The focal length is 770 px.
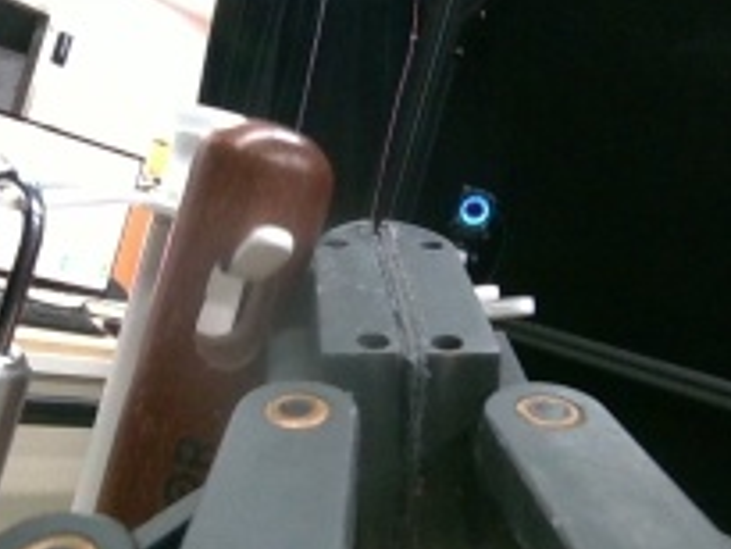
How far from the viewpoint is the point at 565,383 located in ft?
4.385

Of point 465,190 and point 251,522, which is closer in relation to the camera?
point 251,522

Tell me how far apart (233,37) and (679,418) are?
4.535 feet

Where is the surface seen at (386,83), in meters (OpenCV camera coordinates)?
(0.039, -0.372, 1.494)

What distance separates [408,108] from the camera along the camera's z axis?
143.0cm

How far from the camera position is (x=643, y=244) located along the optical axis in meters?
1.299

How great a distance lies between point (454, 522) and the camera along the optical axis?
3.44 inches

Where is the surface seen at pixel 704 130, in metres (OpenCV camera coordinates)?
(0.536, -0.232, 1.265)

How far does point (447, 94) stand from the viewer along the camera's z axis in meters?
1.461

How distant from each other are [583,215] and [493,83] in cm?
33.4

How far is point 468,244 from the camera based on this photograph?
150.3cm

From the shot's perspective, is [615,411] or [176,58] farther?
[176,58]

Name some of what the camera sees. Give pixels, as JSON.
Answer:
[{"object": "wooden-handled utensil", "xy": [215, 322]}]

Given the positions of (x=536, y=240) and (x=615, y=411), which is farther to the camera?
(x=536, y=240)

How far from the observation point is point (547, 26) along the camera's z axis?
1466mm

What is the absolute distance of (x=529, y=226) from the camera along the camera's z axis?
1.436 m

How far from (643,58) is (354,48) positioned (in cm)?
52.1

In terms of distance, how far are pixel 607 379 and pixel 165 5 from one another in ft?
12.875
